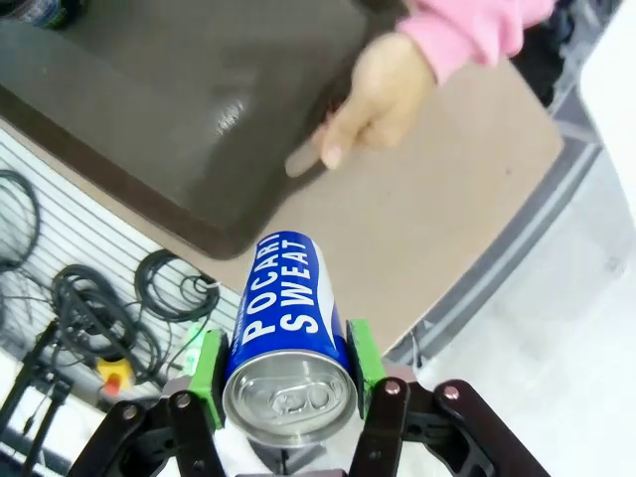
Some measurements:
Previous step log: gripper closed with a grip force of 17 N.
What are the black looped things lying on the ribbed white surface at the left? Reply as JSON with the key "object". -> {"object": "coiled cables"}
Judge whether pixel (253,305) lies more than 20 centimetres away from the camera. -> no
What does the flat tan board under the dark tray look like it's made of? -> It looks like cardboard or a similar fiberboard.
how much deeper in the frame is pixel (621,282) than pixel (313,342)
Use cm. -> 99.8 centimetres, approximately.
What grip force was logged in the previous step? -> 17 N
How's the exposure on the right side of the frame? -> It's very bright there, with the white areas looking washed out.
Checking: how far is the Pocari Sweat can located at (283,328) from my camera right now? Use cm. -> Roughly 12.5 centimetres.
